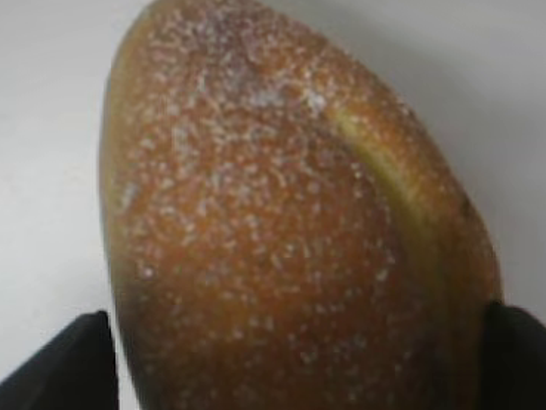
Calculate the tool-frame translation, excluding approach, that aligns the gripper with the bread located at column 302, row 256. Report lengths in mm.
right 1 mm and up 22 mm
